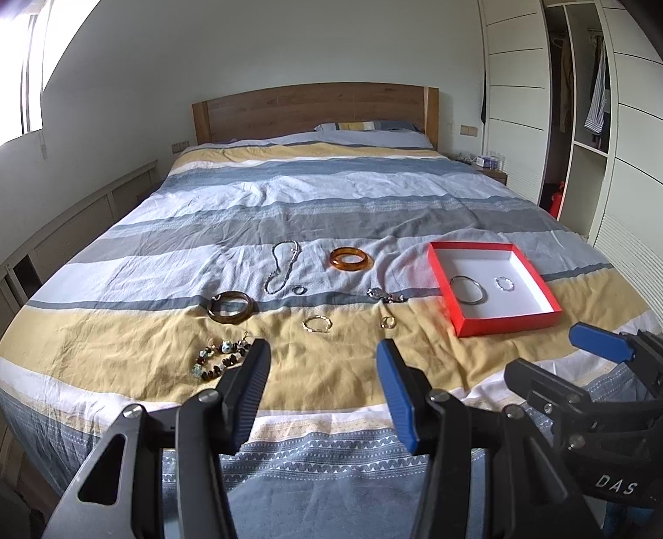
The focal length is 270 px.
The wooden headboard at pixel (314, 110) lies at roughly 1.70 m from the camera.
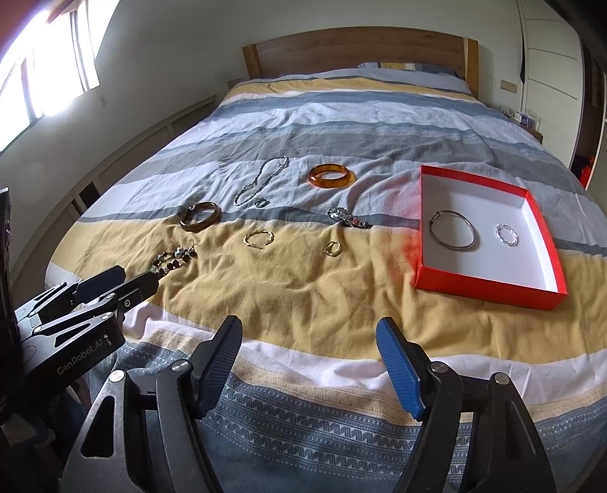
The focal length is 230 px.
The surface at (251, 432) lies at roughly 0.12 m from the camera.
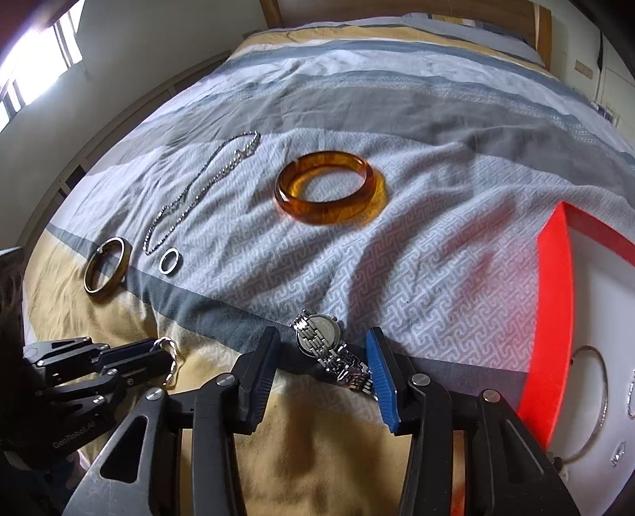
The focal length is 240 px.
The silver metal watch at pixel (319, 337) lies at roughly 0.11 m from the camera.
